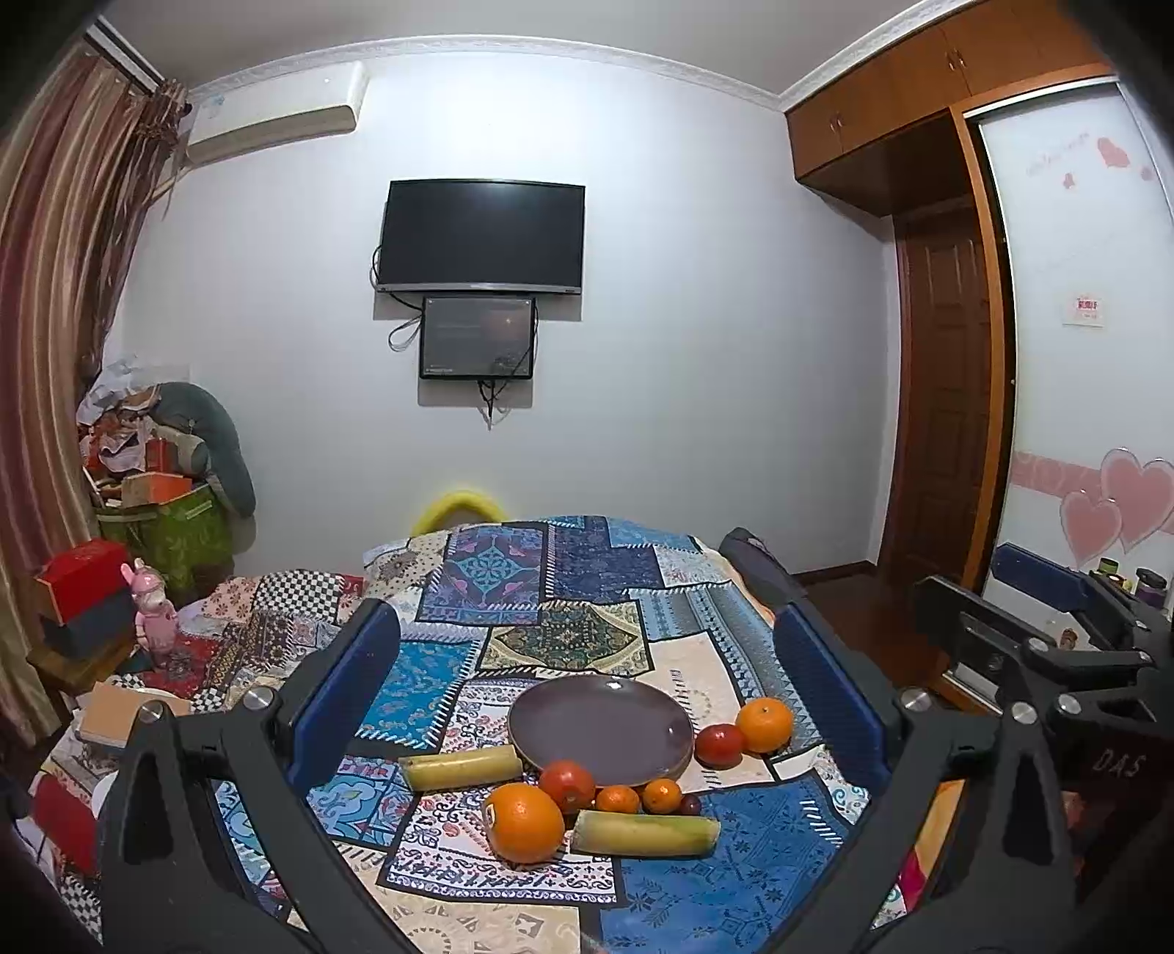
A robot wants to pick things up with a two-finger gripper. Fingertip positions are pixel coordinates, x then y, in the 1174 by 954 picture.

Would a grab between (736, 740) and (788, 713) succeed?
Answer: No

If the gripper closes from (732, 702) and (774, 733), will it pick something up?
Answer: No

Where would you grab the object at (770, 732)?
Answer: [[730, 714], [799, 738]]

